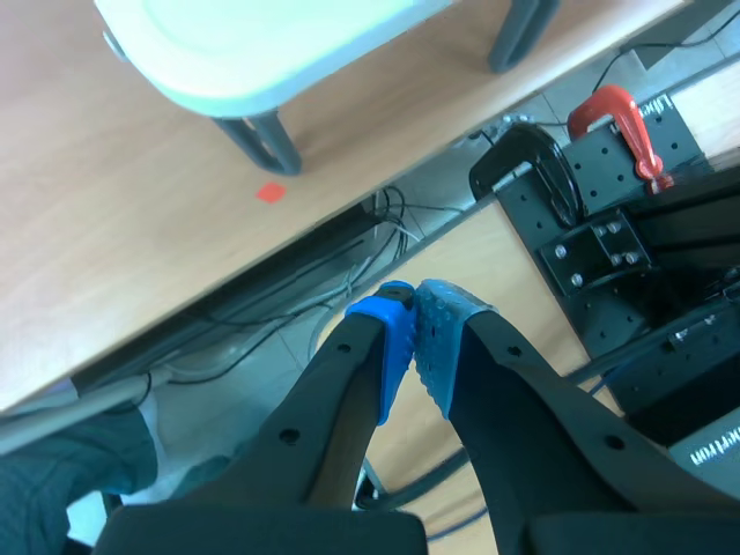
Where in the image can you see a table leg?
(260, 140)

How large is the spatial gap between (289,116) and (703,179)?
355 mm

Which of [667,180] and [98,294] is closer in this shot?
[667,180]

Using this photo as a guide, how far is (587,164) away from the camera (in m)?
0.432

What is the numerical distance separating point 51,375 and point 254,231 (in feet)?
0.850

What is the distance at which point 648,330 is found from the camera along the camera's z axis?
0.424 m

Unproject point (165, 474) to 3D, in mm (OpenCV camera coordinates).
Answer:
(-543, 493, 1177)

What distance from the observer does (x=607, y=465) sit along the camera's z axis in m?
0.062

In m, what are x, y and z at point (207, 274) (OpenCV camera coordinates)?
(-0.168, -0.012, 0.458)

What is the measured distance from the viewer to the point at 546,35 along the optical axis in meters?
0.450

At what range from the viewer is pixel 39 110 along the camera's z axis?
0.470m

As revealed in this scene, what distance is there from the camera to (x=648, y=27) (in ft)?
1.544

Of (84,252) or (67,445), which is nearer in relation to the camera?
(84,252)

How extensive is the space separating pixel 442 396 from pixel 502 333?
28 millimetres

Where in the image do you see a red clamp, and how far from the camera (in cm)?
[619,120], 42.4 cm

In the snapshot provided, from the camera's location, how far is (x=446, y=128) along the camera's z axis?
0.453 metres

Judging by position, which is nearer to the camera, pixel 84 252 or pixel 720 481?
pixel 720 481

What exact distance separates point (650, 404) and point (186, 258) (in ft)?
1.581

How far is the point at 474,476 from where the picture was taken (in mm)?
450
